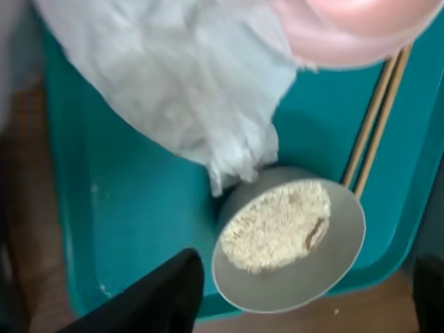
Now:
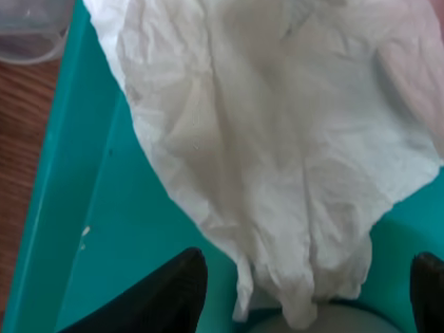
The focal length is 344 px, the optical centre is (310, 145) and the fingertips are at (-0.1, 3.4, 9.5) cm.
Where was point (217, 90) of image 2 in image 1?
[161, 66]
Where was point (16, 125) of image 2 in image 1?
[12, 133]
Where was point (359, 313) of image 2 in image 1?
[281, 168]
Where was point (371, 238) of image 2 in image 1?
[273, 123]
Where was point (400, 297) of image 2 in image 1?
[302, 152]
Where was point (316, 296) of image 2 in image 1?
[255, 166]
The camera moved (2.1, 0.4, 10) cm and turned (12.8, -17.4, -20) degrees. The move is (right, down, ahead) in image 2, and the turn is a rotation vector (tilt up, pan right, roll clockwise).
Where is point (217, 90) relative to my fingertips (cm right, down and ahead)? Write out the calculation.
Match in image 1: (161, 66)
Lens distortion: small
Without the rotation = (161, 66) rotated by (-12.8, 17.4, 20) degrees = (294, 122)
Disparity in x = 294 - 217 = 77 px
Pixels from centre = 294 - 310 = -16 px
Depth = (focal length · move right - pixels from centre · move ahead) / disparity = (344 · 2.1 - (-16) · 10) / 77 = (722.4 - (-160)) / 77 = 882.4 / 77 = 11.5 cm
Right of the camera = (x - centre x) · depth / focal length = (217 - 310) · 11.5 / 344 = -3.1 cm
Down from the camera = (y - centre y) · depth / focal length = (90 - 145) · 11.5 / 344 = -1.8 cm
From the fingertips = (right, down, depth) - fingertips = (-3.1, -1.8, 11.5) - (-0.1, 3.4, 9.5) = (-3.0, -5.2, 2.0) cm
Would closing now pinch that exact spot? no
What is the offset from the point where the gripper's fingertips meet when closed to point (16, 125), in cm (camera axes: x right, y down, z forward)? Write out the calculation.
Match in image 1: (12, 133)
Lens distortion: small
Without the rotation = (12, 133) rotated by (-12.8, 17.4, 20) degrees = (166, 137)
Disparity in x = 166 - 16 = 150 px
Pixels from centre = 166 - 310 = -144 px
Depth = (focal length · move right - pixels from centre · move ahead) / disparity = (344 · 2.1 - (-144) · 10) / 150 = (722.4 - (-1440)) / 150 = 2162.4 / 150 = 14.4 cm
Right of the camera ≈ -12.5 cm
Down from the camera ≈ -0.9 cm
From the fingertips = (right, down, depth) - fingertips = (-12.5, -0.9, 14.4) - (-0.1, 3.4, 9.5) = (-12.4, -4.3, 4.9) cm
Would closing now pinch that exact spot? no
